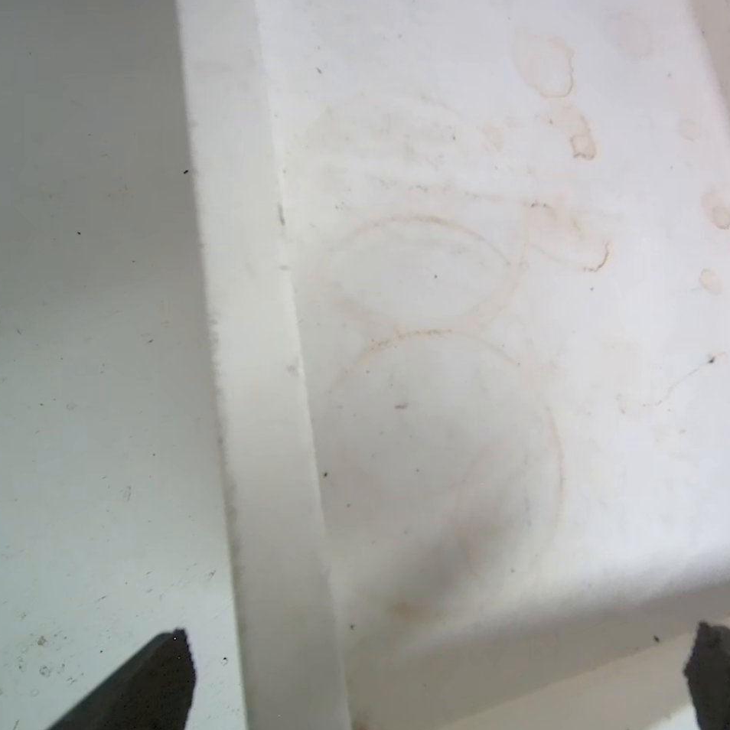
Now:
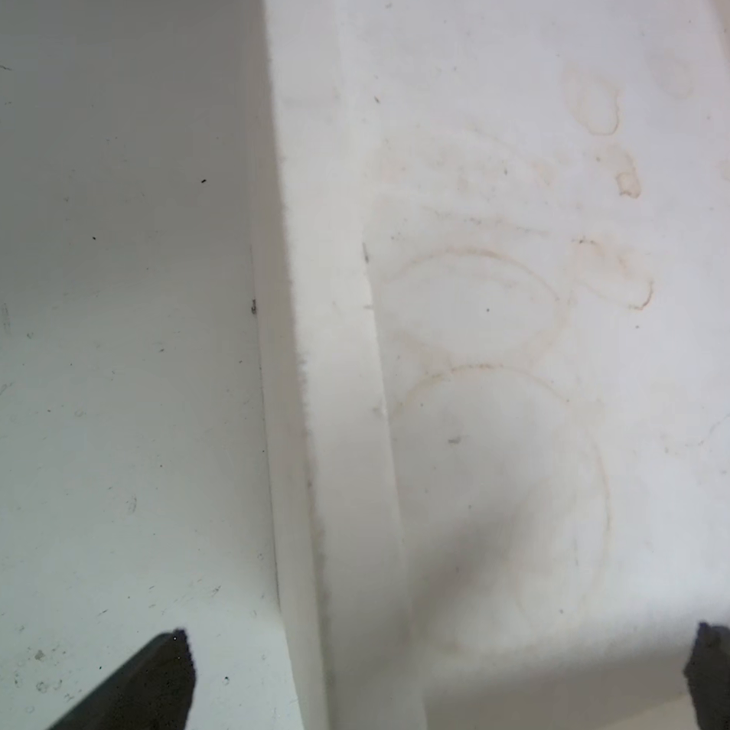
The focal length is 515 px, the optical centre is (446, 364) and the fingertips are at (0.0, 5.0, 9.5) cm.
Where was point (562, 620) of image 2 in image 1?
[514, 580]
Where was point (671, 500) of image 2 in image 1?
[627, 460]
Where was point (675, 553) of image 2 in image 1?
[631, 512]
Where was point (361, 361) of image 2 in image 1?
[276, 321]
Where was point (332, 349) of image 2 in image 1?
[245, 309]
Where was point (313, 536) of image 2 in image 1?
[225, 493]
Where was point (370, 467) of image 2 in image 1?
[285, 426]
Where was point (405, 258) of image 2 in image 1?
[349, 227]
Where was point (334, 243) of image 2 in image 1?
[248, 206]
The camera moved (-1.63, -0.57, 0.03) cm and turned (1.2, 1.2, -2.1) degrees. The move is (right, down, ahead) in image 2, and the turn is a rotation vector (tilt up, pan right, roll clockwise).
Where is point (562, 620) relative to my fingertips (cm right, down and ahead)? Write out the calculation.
Match in image 1: (514, 580)
Lens distortion: small
With the camera's turn undone = (514, 580) rotated by (-1.2, -1.2, 2.1) degrees = (495, 594)
Parallax in x = 495 − 562 = -67 px
Pixels from centre = 495 − 446 = 49 px
Depth = (focal length × move right − pixels from centre × move ahead) / parallax = (515 × (-1.63) − 49 × 0.03) / (-67) = (-839.45 − 1.47) / (-67) = -840.92 / (-67) = 12.6 cm
Right of the camera ≈ 2.8 cm
Down from the camera ≈ 5.8 cm
Offset = (right, down, depth) − fingertips = (2.8, 5.8, 12.6) − (0.0, 5.0, 9.5) = (2.8, 0.8, 3.1) cm
If I closed now, would that point be between the fingertips? no
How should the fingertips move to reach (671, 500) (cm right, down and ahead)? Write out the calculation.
Match in image 1: (627, 460)
Lens distortion: small
With the camera's turn undone = (627, 460) rotated by (-1.2, -1.2, 2.1) degrees = (612, 477)
Parallax in x = 612 − 671 = -59 px
Pixels from centre = 612 − 446 = 166 px
Depth = (focal length × move right − pixels from centre × move ahead) / parallax = (515 × (-1.63) − 166 × 0.03) / (-59) = (-839.45 − 4.98) / (-59) = -844.43 / (-59) = 14.3 cm
Right of the camera ≈ 6.3 cm
Down from the camera ≈ 3.5 cm
Offset = (right, down, depth) − fingertips = (6.3, 3.5, 14.3) − (0.0, 5.0, 9.5) = (6.3, -1.5, 4.8) cm
If I closed now, would that point be between the fingertips? no
